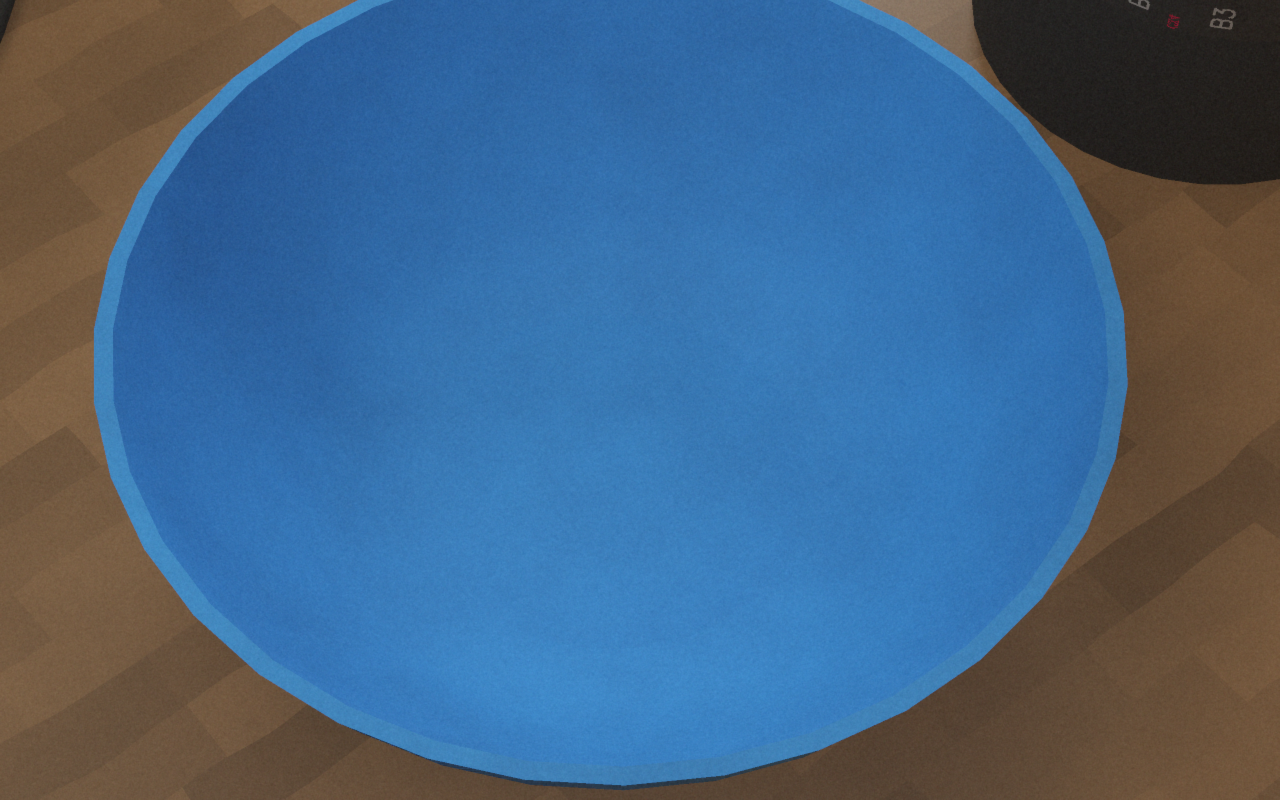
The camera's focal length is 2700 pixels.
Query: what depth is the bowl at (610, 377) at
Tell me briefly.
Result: Looking through the camera, the bowl at (610, 377) is about 480 mm away.
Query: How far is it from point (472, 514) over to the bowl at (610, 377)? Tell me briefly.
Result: Taking depth into account, point (472, 514) and the bowl at (610, 377) are 37 mm apart.
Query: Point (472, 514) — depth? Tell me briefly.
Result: The camera is separated from point (472, 514) by 463 mm.
